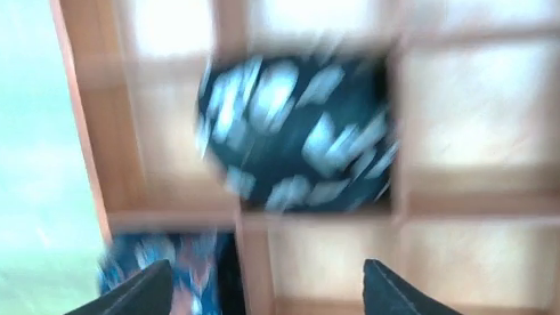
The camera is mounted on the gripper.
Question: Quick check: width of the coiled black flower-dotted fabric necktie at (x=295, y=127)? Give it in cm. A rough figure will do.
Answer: 8cm

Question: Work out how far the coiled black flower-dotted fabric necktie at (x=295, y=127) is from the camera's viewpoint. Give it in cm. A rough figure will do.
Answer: 18cm

